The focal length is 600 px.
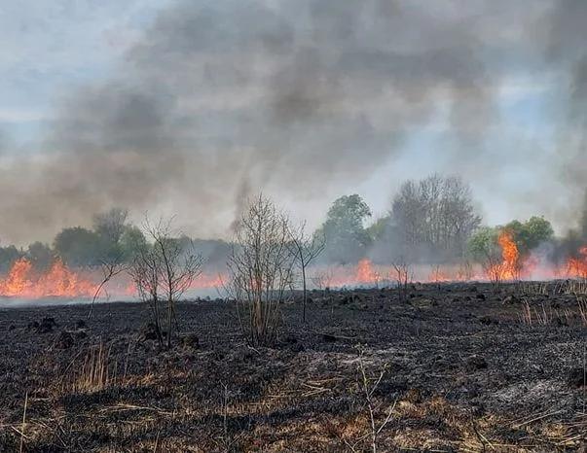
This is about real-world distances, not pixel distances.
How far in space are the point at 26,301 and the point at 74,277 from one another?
5991 mm

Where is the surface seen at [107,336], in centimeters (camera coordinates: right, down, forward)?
(-586, 348, 1880)

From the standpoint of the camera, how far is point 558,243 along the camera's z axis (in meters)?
65.8

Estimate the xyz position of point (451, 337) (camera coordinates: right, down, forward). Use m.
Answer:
(4.45, 3.14, 16.81)

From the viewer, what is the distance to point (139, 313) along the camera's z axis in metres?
30.3

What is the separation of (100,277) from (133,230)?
28.1 ft

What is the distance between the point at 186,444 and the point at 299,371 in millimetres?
4568

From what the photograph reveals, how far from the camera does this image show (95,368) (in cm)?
1286

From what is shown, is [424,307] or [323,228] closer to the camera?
[424,307]

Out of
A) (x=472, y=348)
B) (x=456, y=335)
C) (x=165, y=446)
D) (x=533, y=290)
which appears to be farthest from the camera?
(x=533, y=290)

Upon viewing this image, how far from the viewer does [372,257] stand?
258 feet

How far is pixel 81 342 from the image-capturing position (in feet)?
57.8

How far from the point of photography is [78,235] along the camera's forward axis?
65.3m

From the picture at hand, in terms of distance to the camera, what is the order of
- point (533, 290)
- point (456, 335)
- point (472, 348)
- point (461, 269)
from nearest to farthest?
point (472, 348), point (456, 335), point (533, 290), point (461, 269)

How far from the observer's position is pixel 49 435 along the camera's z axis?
8.79 m

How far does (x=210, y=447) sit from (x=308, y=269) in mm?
69342

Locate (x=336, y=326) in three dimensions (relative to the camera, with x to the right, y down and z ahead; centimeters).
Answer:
(149, 346, 2069)

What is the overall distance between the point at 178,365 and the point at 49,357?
4.19 metres

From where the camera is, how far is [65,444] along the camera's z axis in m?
8.23

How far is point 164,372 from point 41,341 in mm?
7956

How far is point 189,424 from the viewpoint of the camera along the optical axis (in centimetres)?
905

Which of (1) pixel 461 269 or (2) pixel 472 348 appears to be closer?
(2) pixel 472 348

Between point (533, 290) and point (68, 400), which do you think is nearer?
point (68, 400)
